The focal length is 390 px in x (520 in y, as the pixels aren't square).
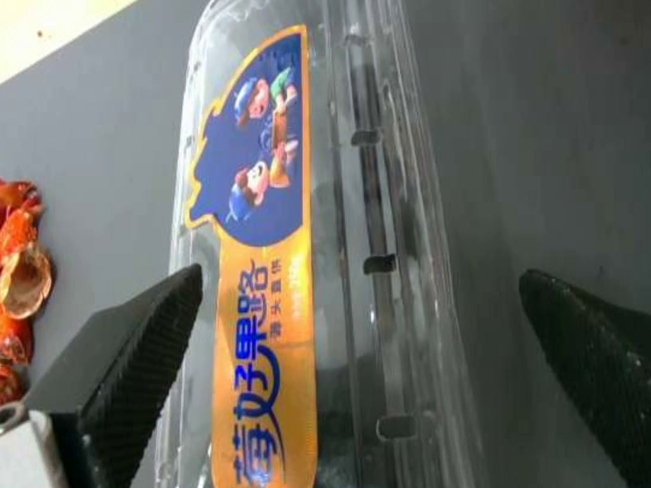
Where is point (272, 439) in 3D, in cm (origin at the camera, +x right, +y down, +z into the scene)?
(-1.5, 4.3, 11.2)

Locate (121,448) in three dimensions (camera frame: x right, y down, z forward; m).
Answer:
(-0.040, 0.030, 0.076)

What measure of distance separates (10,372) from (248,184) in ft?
0.606

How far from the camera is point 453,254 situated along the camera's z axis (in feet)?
0.494

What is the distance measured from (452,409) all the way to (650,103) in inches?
4.27

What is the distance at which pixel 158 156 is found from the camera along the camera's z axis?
25.0 cm

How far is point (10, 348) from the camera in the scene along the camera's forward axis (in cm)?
22.6

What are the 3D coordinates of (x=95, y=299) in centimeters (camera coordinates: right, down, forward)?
(-13.6, 2.5, 23.0)

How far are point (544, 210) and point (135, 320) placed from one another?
0.447 ft

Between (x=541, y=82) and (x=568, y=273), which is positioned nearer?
(x=568, y=273)

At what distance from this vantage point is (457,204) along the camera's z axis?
0.157 metres

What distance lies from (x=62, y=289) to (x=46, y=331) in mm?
21

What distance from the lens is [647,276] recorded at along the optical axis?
122 mm

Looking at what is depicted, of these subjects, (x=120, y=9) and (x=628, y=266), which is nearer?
(x=628, y=266)

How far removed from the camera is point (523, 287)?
121 mm

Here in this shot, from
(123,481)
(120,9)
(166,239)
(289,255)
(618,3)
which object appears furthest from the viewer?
(120,9)

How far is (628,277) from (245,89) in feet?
0.483

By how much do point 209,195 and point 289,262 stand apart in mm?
44

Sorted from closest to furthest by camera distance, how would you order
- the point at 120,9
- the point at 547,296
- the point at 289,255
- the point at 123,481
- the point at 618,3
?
the point at 123,481 → the point at 547,296 → the point at 289,255 → the point at 618,3 → the point at 120,9

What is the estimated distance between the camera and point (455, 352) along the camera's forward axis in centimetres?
13.8

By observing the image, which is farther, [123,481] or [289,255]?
[289,255]

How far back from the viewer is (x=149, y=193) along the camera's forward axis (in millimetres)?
242

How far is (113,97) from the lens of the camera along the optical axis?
0.299 metres
